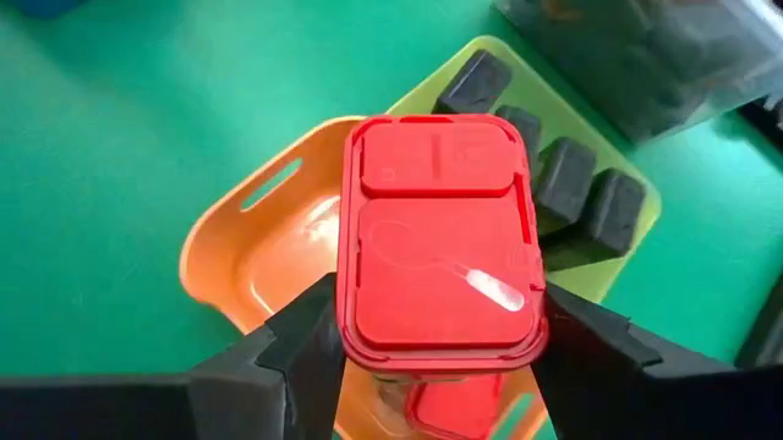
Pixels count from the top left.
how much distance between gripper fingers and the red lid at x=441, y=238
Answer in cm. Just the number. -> 2.4
